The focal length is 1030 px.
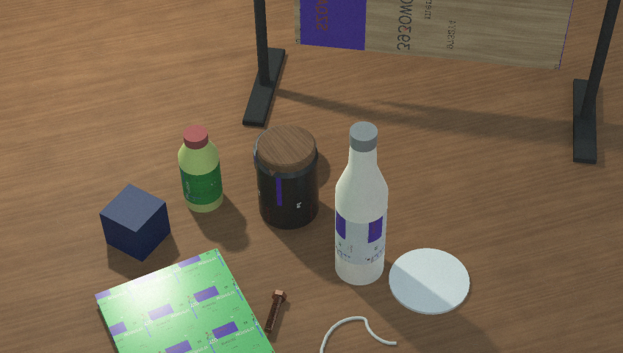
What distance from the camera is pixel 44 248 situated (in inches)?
50.71

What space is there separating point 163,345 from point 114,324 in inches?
2.59

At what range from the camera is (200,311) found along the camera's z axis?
120.2cm

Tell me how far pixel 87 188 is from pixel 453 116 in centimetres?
51.2

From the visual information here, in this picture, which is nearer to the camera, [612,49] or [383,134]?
[383,134]

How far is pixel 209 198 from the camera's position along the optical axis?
1.31 metres

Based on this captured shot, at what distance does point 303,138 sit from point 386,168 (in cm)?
17.3

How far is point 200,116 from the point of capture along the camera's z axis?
1.45 meters

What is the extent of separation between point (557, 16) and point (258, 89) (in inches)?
16.94

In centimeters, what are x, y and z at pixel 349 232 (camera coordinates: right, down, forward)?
(4.3, 6.3, 117.5)

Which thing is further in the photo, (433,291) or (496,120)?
(496,120)

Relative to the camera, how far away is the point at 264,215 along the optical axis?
4.259 feet

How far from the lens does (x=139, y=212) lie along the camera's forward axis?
1.25 metres

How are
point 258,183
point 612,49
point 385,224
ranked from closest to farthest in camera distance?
point 385,224
point 258,183
point 612,49

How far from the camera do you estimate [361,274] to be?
122.7cm

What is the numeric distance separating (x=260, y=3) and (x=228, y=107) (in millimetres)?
170

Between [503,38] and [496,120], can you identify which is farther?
[496,120]

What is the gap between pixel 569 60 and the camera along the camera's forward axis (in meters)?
1.52

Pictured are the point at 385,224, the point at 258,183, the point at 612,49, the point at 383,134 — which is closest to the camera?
the point at 385,224

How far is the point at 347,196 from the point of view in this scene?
114.0 cm

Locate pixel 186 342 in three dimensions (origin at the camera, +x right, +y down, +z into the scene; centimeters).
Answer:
(-14.3, 18.9, 117.2)

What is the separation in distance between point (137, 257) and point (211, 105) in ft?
0.94

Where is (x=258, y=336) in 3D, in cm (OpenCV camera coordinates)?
(-6.0, 18.3, 117.7)
